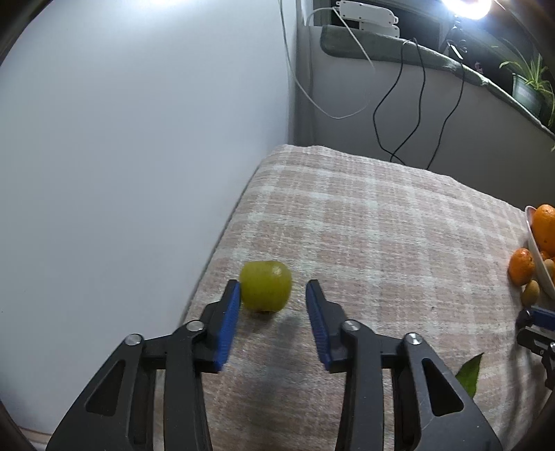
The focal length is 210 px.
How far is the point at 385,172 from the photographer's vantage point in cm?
21.9

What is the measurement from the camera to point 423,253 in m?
0.147

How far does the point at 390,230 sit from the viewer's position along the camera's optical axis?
0.164 metres

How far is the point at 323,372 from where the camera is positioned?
3.91 inches

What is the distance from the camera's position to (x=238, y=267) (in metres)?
0.151

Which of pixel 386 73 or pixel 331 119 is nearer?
pixel 386 73

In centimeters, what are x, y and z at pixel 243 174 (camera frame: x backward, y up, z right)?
(-21.7, 5.9, -3.2)

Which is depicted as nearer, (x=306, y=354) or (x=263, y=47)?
(x=306, y=354)

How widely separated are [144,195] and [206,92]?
8.8cm

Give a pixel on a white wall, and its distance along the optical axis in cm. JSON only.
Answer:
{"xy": [121, 139], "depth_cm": 7.2}

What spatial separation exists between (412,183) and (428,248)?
0.097 m

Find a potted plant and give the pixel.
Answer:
[527,87]

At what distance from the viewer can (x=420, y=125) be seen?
0.375 metres

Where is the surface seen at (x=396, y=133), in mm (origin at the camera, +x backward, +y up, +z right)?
(-412, 234, 295)

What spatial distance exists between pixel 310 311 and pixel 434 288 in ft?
0.354

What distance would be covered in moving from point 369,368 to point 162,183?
0.131 metres

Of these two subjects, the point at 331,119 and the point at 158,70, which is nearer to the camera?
the point at 158,70

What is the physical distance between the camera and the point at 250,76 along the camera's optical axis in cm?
18.0

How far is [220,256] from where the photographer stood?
0.161m

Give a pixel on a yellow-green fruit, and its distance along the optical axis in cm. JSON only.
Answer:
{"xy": [265, 290], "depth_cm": 11.4}
